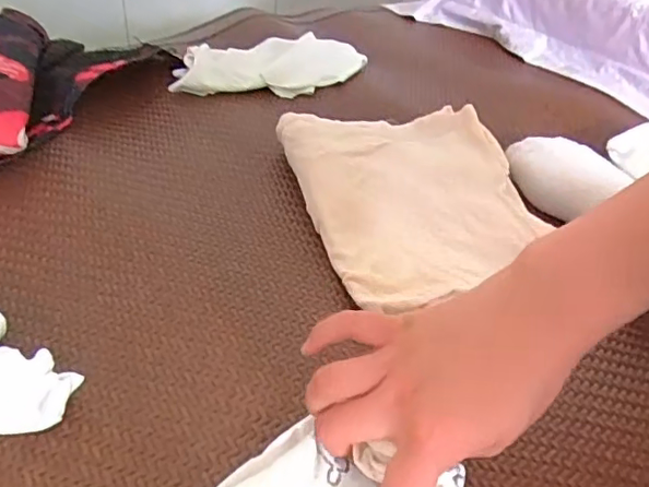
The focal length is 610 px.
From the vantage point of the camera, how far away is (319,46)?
0.693 m

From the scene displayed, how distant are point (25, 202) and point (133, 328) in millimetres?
164

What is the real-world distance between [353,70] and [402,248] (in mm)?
293

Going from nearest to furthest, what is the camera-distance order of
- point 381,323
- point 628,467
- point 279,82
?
point 381,323 < point 628,467 < point 279,82

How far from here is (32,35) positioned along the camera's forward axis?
1.971 feet

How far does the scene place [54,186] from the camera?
48.4 cm

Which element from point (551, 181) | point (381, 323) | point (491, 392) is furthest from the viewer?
point (551, 181)

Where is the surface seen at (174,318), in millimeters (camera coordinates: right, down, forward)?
(-96, 48, 388)

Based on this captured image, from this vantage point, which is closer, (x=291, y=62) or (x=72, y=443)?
(x=72, y=443)

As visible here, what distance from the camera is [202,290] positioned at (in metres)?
0.409

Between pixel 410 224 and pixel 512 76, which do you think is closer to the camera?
pixel 410 224

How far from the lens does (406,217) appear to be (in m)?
0.467

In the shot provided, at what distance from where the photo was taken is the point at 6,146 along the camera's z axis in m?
0.473

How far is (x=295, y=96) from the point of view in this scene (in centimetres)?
66.0

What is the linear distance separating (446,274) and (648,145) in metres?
0.310

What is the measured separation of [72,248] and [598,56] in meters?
0.660

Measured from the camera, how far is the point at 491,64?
2.629ft

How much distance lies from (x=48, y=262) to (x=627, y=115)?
615 mm

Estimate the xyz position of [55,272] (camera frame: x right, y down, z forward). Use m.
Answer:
(-0.182, 0.020, 0.412)

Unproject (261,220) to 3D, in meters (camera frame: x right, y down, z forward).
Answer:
(-0.050, -0.019, 0.481)

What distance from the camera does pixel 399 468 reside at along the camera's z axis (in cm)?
27.2

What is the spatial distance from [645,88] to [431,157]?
36.6cm

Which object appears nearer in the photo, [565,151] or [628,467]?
[628,467]
